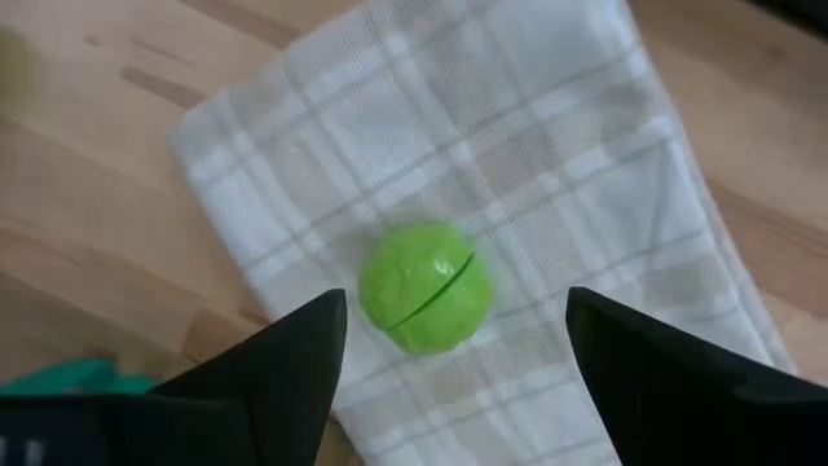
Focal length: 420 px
Distance between end-effector fingertips and the white checked cloth @ <472, 114>? -> 86 mm.
Distance between end-effector fingertips and the round light-green toy fruit @ <427, 297>? -> 42 mm.
